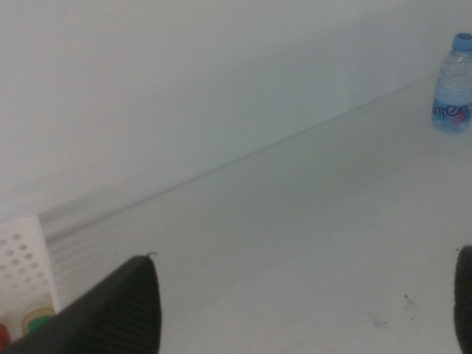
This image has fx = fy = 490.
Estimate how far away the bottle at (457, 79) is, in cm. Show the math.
Real size ≈ 15.4 cm
Opposite edges: (448, 131), (466, 33)
Size in pixels = √((466 − 448)² + (131 − 33)²) = 100 px
Depth = focal length × real size ÷ size in pixels = 490 × 15.4 ÷ 100 = 75.5 cm
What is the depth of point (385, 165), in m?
0.750
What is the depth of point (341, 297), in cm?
58.6
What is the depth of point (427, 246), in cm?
62.9
